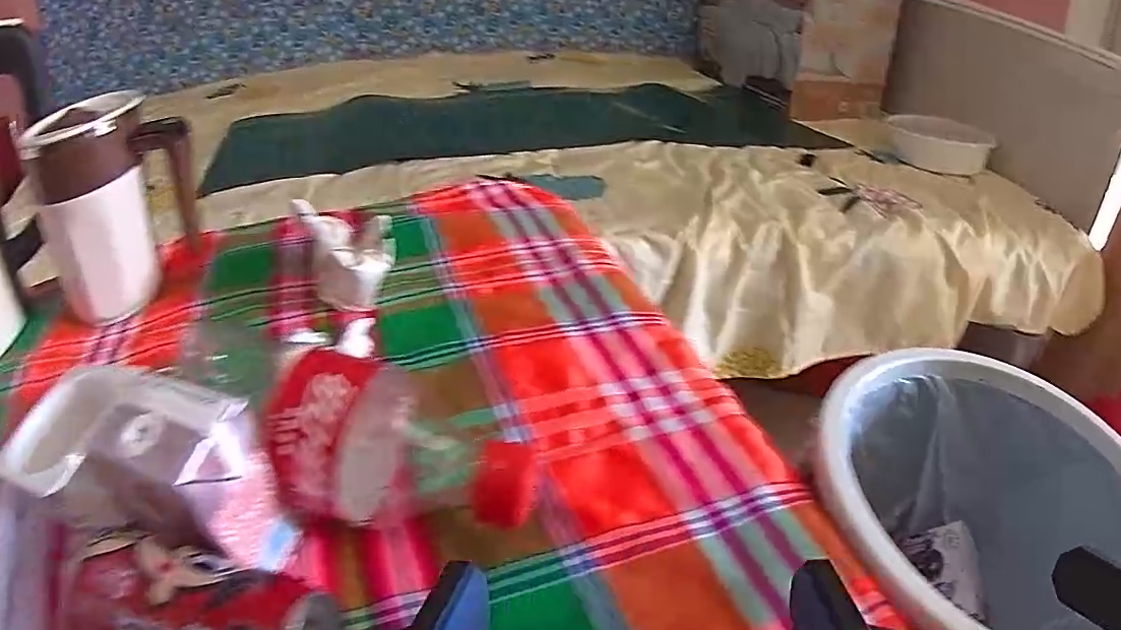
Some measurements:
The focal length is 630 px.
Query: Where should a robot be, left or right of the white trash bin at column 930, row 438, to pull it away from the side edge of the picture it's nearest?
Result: left
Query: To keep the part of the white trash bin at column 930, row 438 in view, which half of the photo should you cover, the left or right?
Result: left
